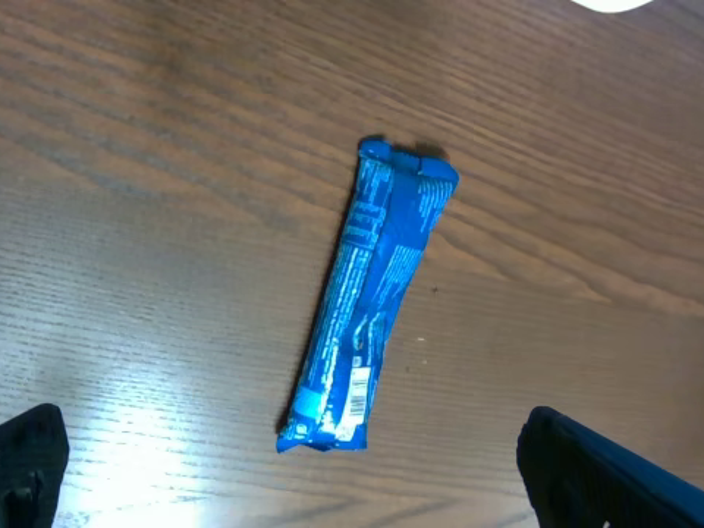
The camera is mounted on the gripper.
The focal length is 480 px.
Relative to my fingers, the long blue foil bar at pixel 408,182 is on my right.
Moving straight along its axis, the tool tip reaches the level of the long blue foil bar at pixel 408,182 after 192 mm.
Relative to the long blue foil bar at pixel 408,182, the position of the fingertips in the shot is lower.
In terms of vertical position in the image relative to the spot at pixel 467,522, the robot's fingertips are further up.
